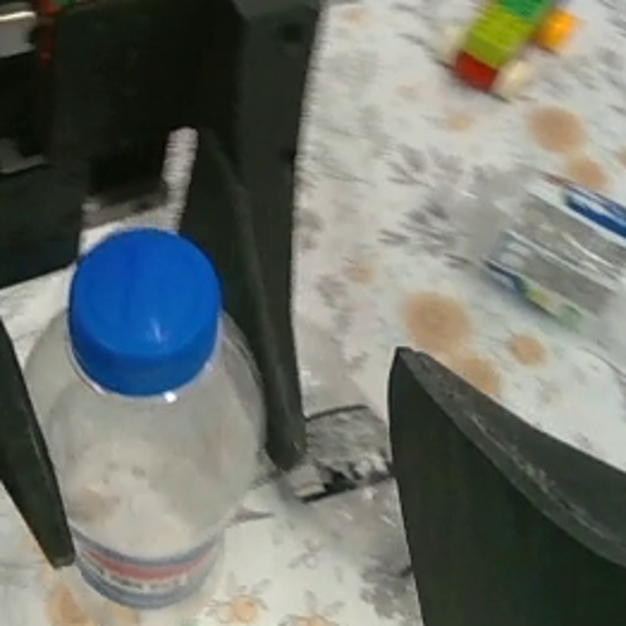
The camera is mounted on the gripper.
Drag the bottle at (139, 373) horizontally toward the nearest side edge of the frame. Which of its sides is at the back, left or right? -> Right
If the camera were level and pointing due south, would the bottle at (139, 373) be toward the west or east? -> East
